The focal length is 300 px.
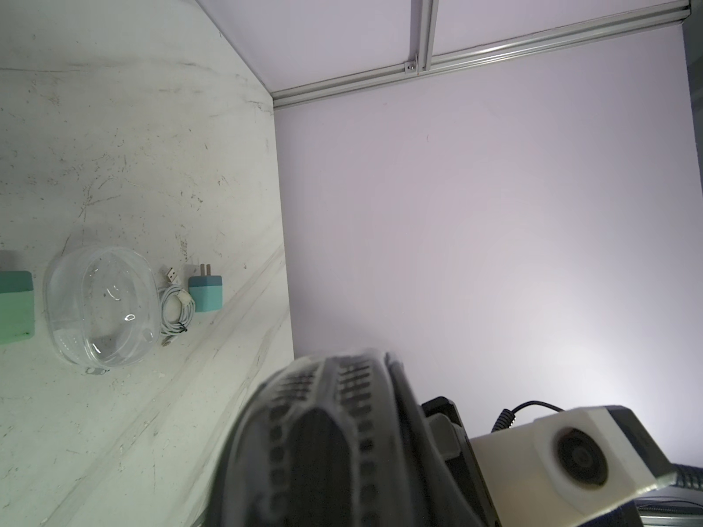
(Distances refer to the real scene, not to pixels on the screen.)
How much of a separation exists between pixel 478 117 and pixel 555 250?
0.348m

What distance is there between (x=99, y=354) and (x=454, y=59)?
0.831m

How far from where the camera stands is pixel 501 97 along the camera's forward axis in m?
0.704

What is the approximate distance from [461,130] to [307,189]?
0.414m

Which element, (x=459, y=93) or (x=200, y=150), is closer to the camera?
(x=200, y=150)

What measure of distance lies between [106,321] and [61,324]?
0.127 feet

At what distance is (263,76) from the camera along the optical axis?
0.724 m

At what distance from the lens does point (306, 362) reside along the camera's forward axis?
2.57 inches

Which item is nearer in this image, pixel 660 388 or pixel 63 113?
pixel 63 113

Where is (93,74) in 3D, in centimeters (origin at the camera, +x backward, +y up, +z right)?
(-30.1, 18.0, -26.1)

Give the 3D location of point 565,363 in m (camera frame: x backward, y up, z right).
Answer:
(-0.689, -0.218, 0.498)

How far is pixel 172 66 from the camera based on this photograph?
0.413m

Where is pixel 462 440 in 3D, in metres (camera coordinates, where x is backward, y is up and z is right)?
(-0.117, -0.065, 0.044)

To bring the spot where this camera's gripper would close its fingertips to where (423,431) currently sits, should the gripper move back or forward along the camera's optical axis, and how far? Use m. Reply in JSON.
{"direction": "back", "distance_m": 0.039}

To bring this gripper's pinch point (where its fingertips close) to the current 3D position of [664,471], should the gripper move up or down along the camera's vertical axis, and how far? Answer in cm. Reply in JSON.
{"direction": "down", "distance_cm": 3.2}

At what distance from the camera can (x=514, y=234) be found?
705 millimetres

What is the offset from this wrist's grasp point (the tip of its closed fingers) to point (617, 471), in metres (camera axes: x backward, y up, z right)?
(-0.026, -0.031, 0.109)

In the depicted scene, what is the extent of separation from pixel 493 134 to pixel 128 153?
0.725m

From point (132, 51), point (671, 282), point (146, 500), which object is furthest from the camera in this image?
point (671, 282)

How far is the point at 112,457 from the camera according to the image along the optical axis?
0.287 m

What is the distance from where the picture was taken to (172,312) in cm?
37.6

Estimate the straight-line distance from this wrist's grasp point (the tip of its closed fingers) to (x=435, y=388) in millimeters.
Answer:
727

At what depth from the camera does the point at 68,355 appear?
0.827 feet

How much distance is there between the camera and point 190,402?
15.39 inches

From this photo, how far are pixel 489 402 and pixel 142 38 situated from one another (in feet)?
2.964

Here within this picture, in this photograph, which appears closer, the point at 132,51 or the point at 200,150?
the point at 132,51

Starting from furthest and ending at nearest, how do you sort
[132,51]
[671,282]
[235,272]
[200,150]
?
[671,282] > [235,272] > [200,150] > [132,51]
